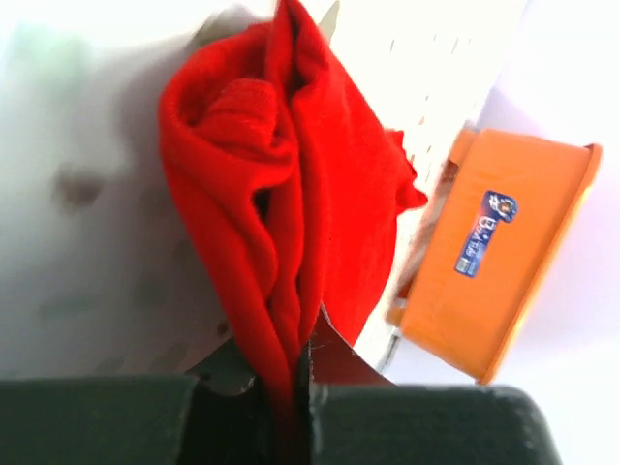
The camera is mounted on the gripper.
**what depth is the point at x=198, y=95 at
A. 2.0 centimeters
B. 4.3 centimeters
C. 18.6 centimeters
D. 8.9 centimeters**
D.

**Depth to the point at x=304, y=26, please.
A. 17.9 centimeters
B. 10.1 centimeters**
B.

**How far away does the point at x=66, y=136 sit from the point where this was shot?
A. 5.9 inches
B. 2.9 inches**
B.

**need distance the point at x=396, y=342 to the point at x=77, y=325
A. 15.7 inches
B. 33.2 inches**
B.

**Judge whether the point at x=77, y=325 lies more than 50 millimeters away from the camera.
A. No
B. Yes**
B.

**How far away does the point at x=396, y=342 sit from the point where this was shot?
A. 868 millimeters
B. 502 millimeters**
A.

